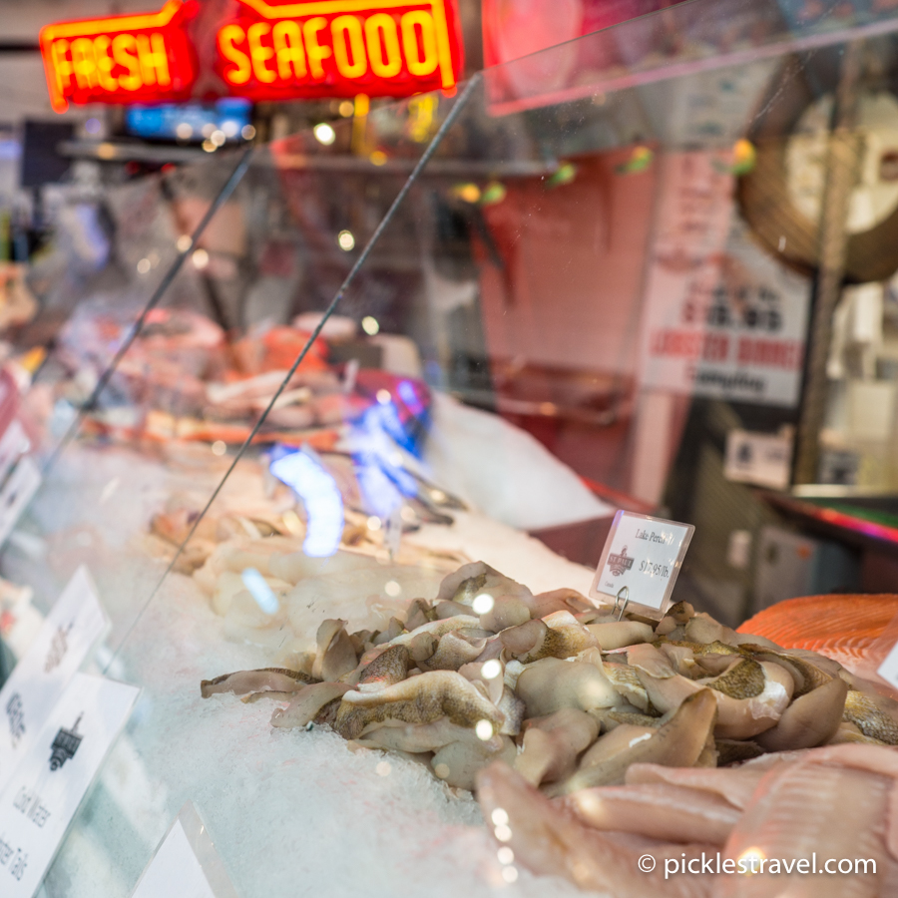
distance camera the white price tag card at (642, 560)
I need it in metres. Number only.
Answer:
1.26
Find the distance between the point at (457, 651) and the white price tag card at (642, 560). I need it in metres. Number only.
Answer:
0.19
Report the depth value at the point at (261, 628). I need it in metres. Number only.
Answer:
1.42
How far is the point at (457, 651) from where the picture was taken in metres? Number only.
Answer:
1.22
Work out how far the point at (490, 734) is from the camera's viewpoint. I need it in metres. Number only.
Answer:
1.11
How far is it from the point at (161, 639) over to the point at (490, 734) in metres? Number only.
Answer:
0.54
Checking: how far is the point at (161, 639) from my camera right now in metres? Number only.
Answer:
1.52
